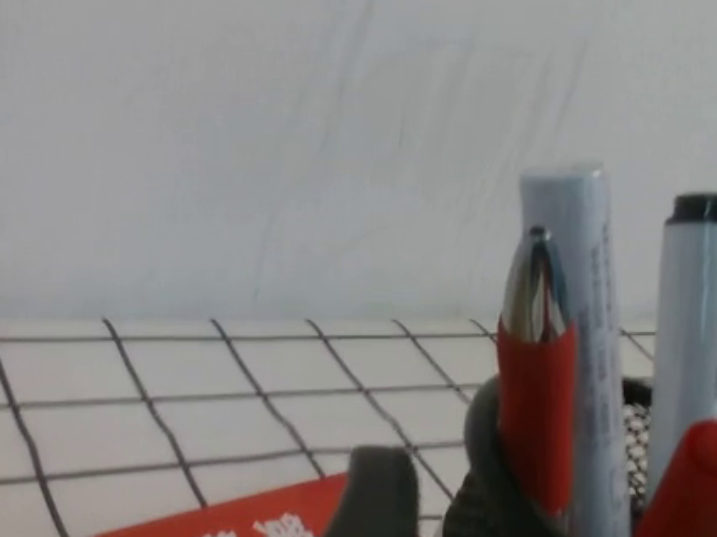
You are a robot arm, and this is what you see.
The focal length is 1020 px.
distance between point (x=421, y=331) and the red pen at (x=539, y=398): 0.330 meters.
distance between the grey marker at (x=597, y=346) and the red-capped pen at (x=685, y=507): 0.043 meters.
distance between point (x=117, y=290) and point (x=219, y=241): 0.046 meters.
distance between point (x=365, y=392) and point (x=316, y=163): 0.098 meters.
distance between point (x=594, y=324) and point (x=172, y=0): 0.239 meters.
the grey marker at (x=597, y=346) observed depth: 0.186 meters.
